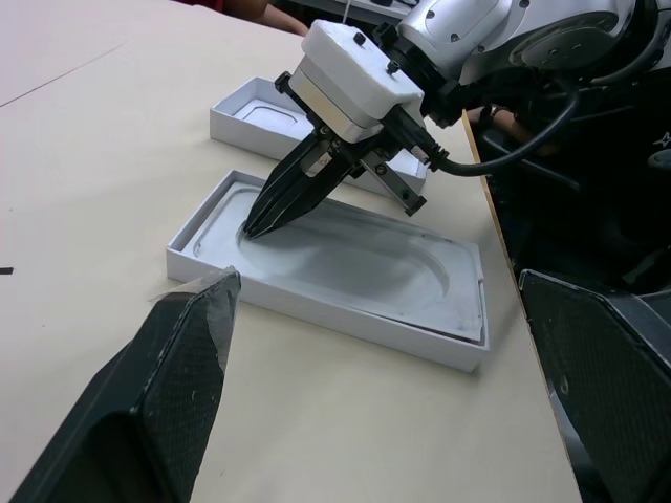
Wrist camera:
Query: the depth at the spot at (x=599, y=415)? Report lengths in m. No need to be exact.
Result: about 0.07 m
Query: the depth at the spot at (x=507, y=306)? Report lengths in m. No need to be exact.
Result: about 0.26 m
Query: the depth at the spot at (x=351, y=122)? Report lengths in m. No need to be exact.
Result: about 0.19 m
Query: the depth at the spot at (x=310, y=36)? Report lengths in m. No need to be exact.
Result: about 0.18 m
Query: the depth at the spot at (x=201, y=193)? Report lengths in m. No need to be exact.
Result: about 0.26 m
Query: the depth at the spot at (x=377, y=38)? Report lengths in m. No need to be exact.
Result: about 0.22 m
